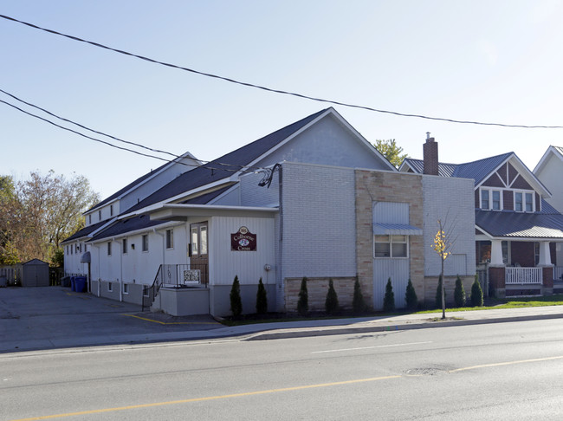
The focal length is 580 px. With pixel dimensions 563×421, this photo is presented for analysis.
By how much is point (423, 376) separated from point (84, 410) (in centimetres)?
506

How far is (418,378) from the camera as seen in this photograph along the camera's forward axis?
29.3ft

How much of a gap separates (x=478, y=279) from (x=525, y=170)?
12086 mm

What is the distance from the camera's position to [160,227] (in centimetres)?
2536

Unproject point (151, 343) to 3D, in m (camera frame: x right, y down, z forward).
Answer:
(-3.30, 3.37, 14.57)

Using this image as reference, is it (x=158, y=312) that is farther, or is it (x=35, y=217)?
(x=35, y=217)

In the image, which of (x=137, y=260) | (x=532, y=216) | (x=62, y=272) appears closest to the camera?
(x=137, y=260)

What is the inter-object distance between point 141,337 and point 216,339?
6.55 feet

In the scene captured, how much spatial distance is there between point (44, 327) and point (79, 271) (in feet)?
90.3

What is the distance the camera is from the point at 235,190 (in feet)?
78.9

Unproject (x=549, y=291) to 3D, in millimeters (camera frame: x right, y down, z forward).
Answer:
(14449, 4365, 31016)

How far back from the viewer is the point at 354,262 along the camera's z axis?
22.3 metres

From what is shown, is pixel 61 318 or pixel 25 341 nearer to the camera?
pixel 25 341

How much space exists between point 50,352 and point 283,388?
7.20m

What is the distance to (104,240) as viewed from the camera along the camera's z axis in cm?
3422

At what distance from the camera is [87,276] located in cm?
4022

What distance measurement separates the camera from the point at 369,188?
74.9ft

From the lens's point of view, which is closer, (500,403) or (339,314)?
(500,403)

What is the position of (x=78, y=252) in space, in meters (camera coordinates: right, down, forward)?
(-15.95, 3.30, 45.19)

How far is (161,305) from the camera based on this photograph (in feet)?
71.2

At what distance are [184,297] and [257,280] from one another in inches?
106

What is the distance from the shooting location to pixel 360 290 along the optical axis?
22.0 metres

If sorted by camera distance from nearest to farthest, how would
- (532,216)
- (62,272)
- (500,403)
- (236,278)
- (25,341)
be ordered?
(500,403)
(25,341)
(236,278)
(532,216)
(62,272)
